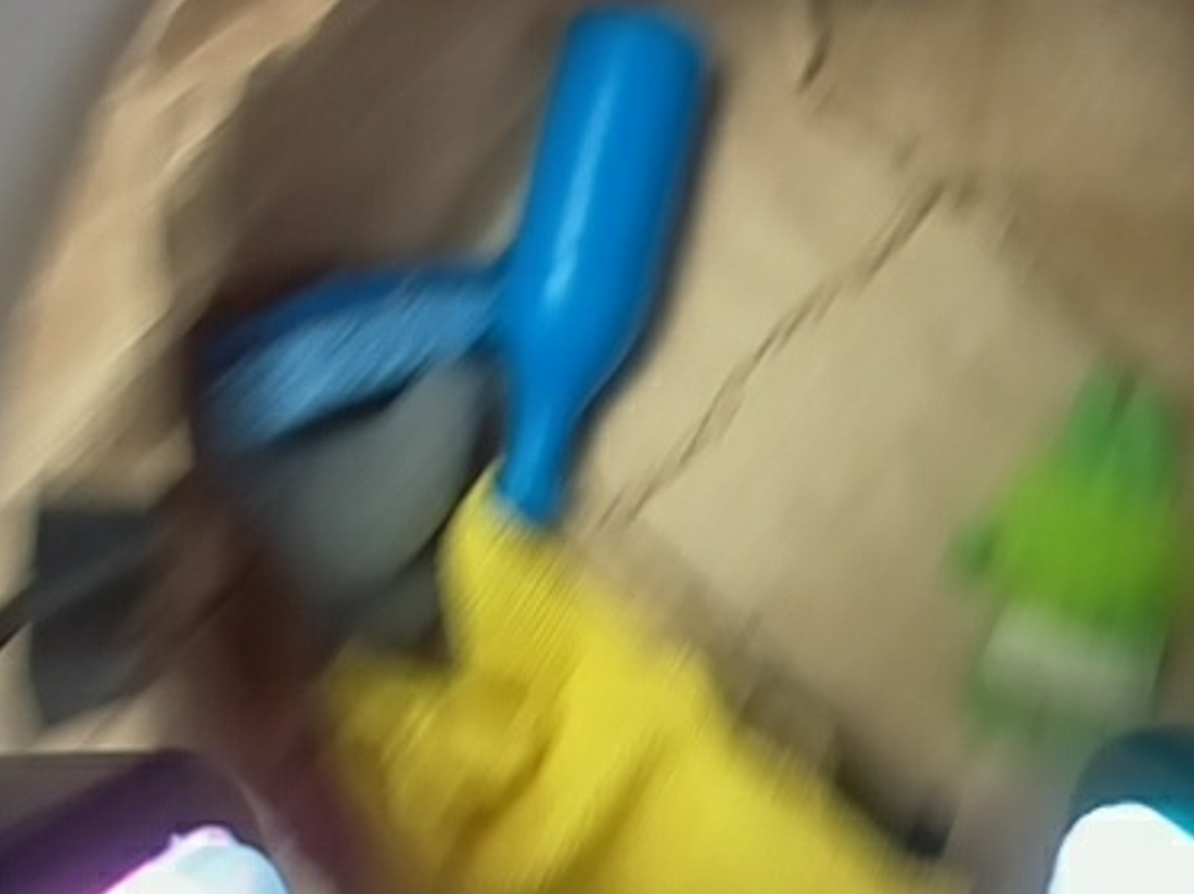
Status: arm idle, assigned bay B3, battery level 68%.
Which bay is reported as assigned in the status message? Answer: The assigned bay is B3.
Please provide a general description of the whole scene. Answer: The photograph is blurred and shows several colourful items lying on creased brown paper. A smooth blue bottle-shaped object lies near the centre, touching a crumpled yellow item below it, with blue and grey items to the left and a green item to the right. Bright, glossy parts, probably those of the gripper, appear at the two lower corners.
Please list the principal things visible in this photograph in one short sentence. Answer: A blue bottle-shaped object, a crumpled yellow cloth-like item, a curved light blue item, some grey items and a green item are visible on a creased brown surface.
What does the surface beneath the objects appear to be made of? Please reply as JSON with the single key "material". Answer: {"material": "paper"}
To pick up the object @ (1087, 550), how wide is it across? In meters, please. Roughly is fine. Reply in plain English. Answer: Width-wise, the object @ (1087, 550) comes in at 0.04 m.
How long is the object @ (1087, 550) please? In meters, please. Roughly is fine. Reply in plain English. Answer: The longest measurement of the object @ (1087, 550) is around 0.07 m.
